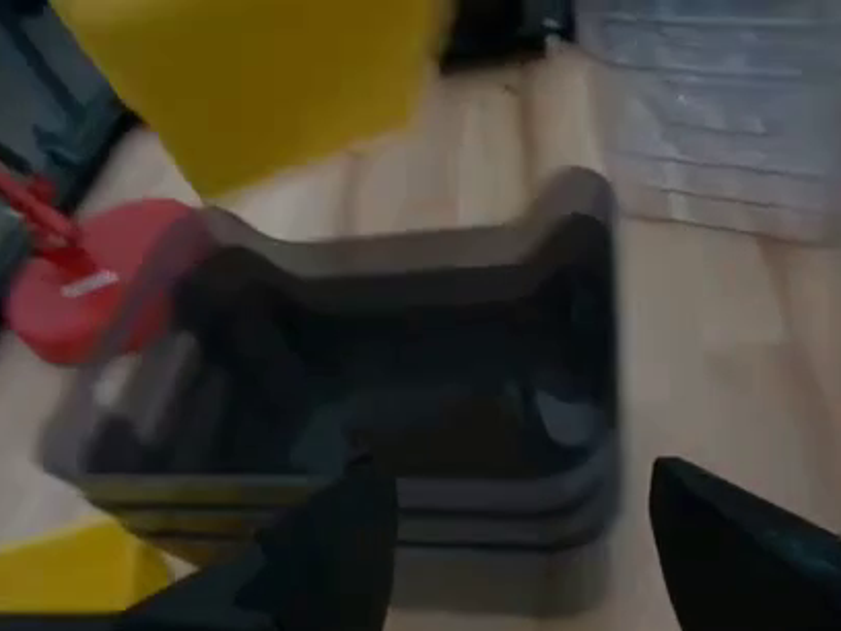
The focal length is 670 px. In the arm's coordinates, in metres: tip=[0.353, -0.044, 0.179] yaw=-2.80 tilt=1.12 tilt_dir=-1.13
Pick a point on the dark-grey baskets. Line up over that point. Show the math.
Dark-grey baskets: pixel (369, 392)
Where the gripper would land: below the picture
Error right in the picture ≈ -0.103 m
Error up in the picture ≈ 0.181 m
Picture right, in the arm's axes = (cos(yaw), sin(yaw)) = (cos(-2.80), sin(-2.80)) = (-0.942, -0.335)
Picture up, in the arm's axes = (-sin(yaw), cos(yaw)) = (0.335, -0.942)
Move = error right × picture right + error up × picture up = -0.103 × (-0.942, -0.335) + 0.181 × (0.335, -0.942) = (0.158, -0.136) m
New position = tip + move = (0.353, -0.044) + (0.158, -0.136) = (0.511, -0.180) m
Distance to move = √(0.158² + (-0.136)²) = 0.208 m
Lined up to begin with (within 0.02 m)? 0.208 ≥ 0.02, so no
